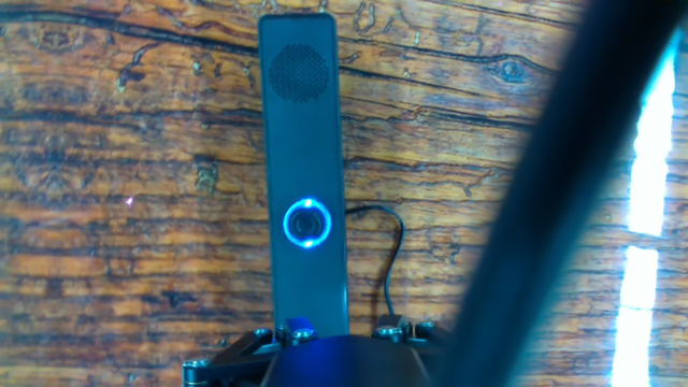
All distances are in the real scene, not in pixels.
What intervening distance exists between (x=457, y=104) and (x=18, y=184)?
0.375 meters

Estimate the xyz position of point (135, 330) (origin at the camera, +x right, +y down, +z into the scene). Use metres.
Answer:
(-0.183, 0.112, 0.419)

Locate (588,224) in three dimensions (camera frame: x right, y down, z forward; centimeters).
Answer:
(22.1, 2.2, 44.7)

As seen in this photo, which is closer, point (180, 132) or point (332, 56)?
point (332, 56)

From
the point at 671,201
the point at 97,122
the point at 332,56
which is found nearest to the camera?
the point at 332,56

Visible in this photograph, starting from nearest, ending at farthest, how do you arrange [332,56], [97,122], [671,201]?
[332,56], [97,122], [671,201]

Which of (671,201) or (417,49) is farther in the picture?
(671,201)

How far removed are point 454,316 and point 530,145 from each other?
16.7cm

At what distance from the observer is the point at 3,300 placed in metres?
0.407

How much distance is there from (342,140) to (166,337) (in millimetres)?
229

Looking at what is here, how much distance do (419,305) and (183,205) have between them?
0.741 ft

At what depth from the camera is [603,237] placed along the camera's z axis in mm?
449

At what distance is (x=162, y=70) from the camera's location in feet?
1.322

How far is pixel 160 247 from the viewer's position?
16.33 inches

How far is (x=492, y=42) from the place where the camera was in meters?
0.426

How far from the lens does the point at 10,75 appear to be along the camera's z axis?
1.289 ft

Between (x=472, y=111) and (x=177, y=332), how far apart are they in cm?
32.2

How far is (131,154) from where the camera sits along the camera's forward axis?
40.6 centimetres

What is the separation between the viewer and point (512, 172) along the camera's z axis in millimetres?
436

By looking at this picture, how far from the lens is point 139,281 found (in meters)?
0.416

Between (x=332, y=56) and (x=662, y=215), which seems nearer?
(x=332, y=56)

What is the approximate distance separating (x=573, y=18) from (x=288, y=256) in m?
0.323

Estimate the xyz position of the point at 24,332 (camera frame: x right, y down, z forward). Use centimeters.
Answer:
(-27.4, 11.2, 41.1)
